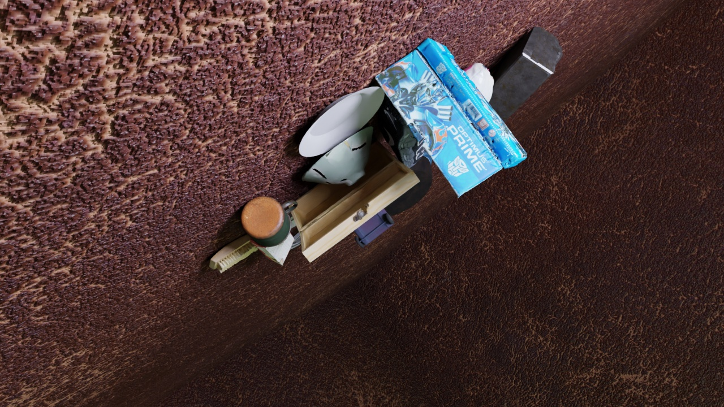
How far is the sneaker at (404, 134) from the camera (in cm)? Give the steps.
Opposite edges: (384, 99), (431, 164)
Actual size across the view ≈ 15.9 cm
Apparent size = √((431 - 384)² + (164 - 99)²) = 80 px
Focal length ≈ 520 px
Distance from the camera = focal length × actual size / apparent size = 520 × 15.9 / 80 = 103.3 cm
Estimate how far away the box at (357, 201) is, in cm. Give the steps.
Opposite edges: (301, 253), (413, 171)
Actual size across the view ≈ 27.8 cm
Apparent size = √((413 - 301)² + (253 - 171)²) = 139 px
Distance from the camera = focal length × actual size / apparent size = 520 × 27.8 / 139 = 104.0 cm
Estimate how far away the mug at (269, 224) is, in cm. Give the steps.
Opposite edges: (265, 196), (265, 247)
Actual size across the view ≈ 9.6 cm
Apparent size = 247 - 196 = 51 px
Distance from the camera = focal length × actual size / apparent size = 520 × 9.6 / 51 = 97.9 cm
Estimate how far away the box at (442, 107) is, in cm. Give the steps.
Opposite edges: (405, 56), (493, 175)
Actual size across the view ≈ 23.5 cm
Apparent size = √((493 - 405)² + (175 - 56)²) = 148 px
Distance from the camera = focal length × actual size / apparent size = 520 × 23.5 / 148 = 82.6 cm
